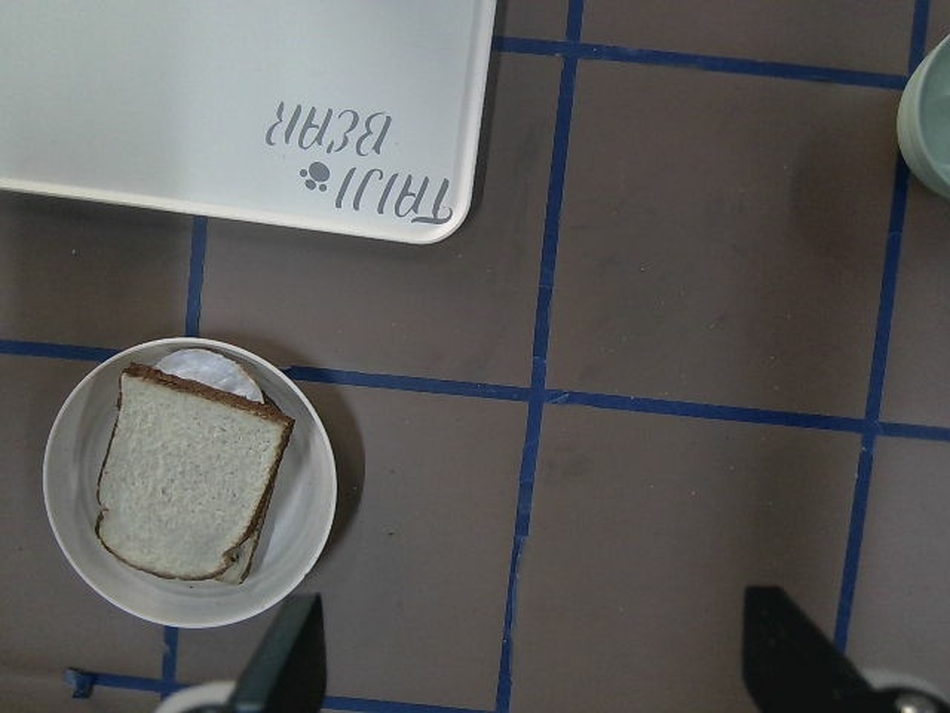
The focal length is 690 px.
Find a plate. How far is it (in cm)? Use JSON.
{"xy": [294, 534], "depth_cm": 48.3}
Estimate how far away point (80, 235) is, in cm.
48.0
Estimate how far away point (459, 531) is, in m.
0.49
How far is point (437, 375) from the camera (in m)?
0.49
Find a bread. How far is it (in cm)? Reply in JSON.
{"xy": [196, 452], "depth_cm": 44.6}
